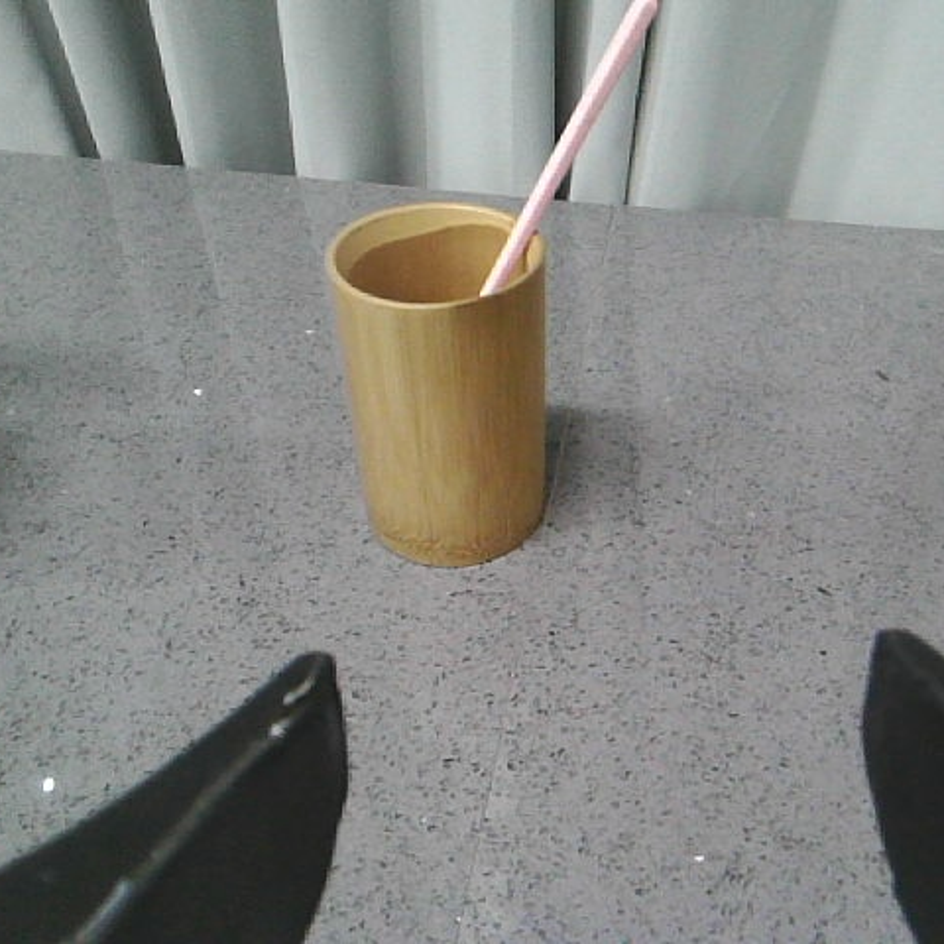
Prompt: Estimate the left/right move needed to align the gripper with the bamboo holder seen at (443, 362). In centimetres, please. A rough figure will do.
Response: Left 6 cm

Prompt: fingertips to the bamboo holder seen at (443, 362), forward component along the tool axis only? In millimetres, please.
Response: ~232 mm

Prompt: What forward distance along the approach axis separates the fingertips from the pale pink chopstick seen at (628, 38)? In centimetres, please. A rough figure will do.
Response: ~27 cm

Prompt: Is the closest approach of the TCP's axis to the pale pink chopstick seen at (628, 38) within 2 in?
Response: No

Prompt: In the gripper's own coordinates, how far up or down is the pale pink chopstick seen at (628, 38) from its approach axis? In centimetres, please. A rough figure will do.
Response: Up 9 cm

